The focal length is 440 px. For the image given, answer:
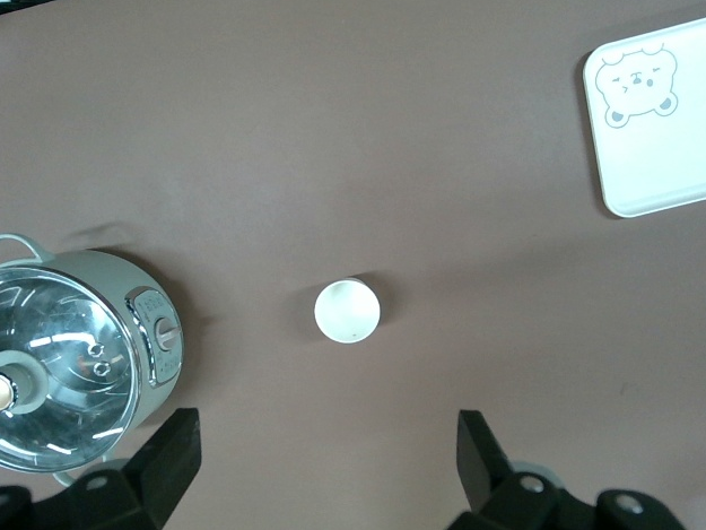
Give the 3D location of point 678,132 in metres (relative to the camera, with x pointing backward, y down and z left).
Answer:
(-0.560, -0.171, -0.421)

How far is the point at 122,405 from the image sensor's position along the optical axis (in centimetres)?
52.6

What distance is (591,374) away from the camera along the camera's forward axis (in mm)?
606

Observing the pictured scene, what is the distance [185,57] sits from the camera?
569 millimetres

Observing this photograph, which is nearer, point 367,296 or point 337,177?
point 367,296

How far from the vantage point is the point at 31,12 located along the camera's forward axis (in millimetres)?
567

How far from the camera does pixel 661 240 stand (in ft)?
1.906

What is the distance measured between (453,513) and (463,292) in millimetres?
333

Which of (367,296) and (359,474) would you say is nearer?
(367,296)

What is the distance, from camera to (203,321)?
24.17 inches

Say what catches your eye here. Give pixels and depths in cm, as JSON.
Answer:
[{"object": "tray", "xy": [657, 150], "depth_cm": 56.3}, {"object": "cooker", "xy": [76, 358], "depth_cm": 54.1}]

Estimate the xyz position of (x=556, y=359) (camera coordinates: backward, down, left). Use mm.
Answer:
(-605, 132, -284)

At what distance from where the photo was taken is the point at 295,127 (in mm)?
576

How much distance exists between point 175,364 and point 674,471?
0.715 meters

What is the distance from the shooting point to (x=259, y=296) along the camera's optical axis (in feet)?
1.991

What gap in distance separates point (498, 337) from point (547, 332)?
6.7cm

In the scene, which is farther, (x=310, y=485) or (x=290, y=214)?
(x=310, y=485)

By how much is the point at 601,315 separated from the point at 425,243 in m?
0.264
